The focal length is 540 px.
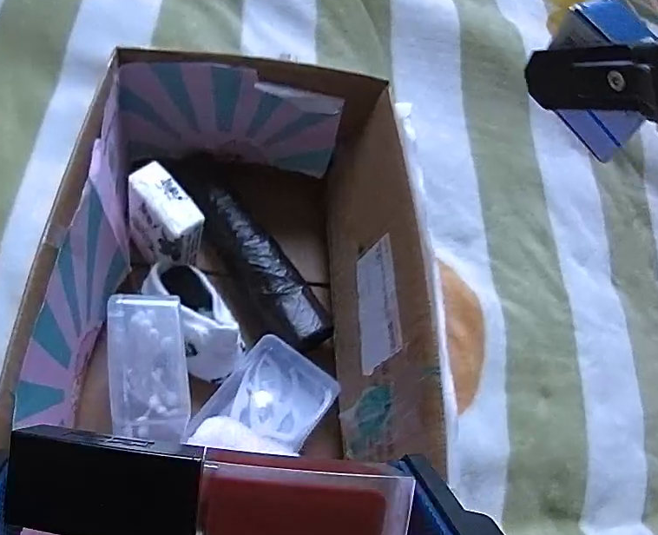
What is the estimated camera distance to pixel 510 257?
0.41 metres

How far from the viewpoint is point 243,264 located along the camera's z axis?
303mm

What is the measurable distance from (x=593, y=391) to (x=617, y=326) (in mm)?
73

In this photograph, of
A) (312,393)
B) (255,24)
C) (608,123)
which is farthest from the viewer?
(255,24)

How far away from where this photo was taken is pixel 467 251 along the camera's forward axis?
398 millimetres

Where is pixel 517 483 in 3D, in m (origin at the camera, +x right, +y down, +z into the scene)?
(0.129, 0.131, 0.312)

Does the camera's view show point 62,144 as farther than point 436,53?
No

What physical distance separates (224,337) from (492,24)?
444 millimetres

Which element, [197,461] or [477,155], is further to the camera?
[477,155]

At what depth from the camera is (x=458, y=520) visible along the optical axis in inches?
3.59

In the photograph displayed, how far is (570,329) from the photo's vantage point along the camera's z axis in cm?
39.9

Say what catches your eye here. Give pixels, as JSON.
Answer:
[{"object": "cardboard box", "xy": [371, 274]}]

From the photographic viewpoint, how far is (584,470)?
1.109 feet

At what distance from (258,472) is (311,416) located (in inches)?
7.25

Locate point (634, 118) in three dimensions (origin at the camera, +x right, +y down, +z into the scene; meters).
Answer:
(0.117, -0.059, 0.173)

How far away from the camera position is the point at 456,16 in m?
0.50

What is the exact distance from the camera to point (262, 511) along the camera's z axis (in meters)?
0.09

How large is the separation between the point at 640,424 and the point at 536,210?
196 mm
